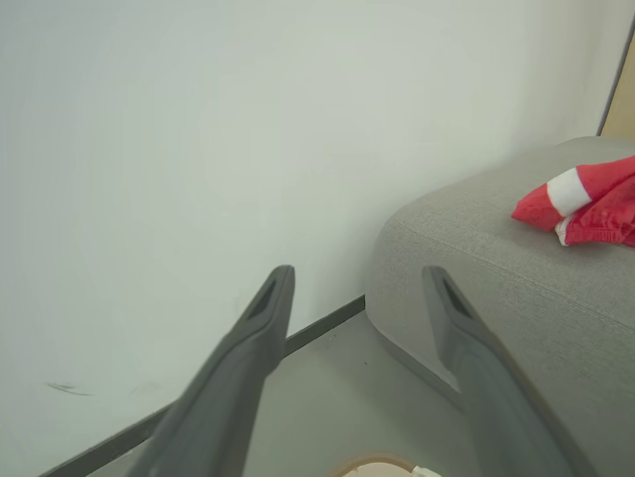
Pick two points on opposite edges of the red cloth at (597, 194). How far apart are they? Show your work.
Actual span ≈ 8.9 cm
Edges: (591, 165), (607, 241)
Span in the image = sqrt((607 - 591)^2 + (241 - 165)^2) = 78 px
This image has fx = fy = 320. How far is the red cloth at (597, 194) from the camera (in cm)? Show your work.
Depth = focal length * actual span / span in the image = 320 * 8.9 / 78 = 36.5 cm
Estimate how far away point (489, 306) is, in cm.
41.2
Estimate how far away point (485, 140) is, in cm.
87.9
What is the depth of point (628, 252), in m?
0.38
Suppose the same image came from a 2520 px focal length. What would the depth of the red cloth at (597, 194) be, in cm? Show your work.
Depth = focal length * actual span / span in the image = 2520 * 8.9 / 78 = 287.5 cm
